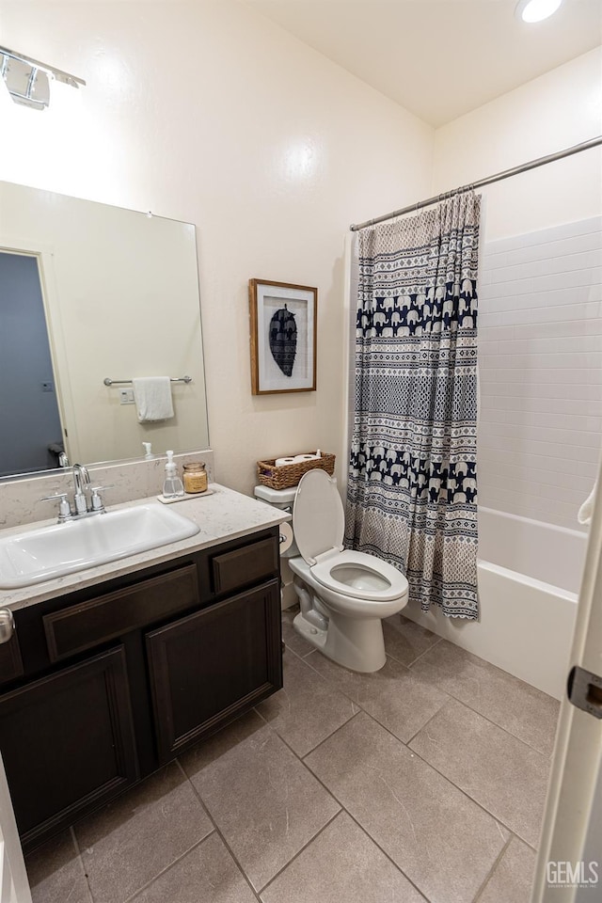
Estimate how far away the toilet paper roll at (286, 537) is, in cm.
174.6
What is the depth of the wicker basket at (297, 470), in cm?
198.3
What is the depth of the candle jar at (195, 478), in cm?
168.4
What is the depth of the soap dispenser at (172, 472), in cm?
164.6
